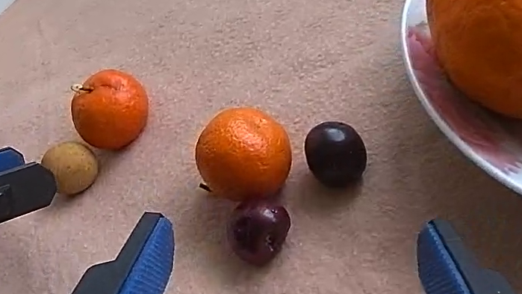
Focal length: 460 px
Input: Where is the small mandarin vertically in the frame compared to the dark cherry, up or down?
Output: up
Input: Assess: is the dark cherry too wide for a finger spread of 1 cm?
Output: yep
